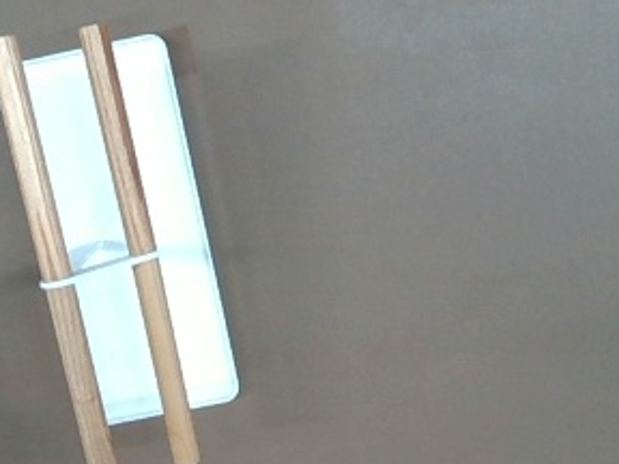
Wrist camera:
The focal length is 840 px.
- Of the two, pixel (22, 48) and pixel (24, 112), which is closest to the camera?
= pixel (24, 112)
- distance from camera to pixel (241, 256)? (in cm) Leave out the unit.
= 53.7
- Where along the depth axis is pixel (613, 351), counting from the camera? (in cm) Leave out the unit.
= 57.1
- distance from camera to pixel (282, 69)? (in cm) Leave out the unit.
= 52.6
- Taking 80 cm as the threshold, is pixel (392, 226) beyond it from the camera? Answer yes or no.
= no
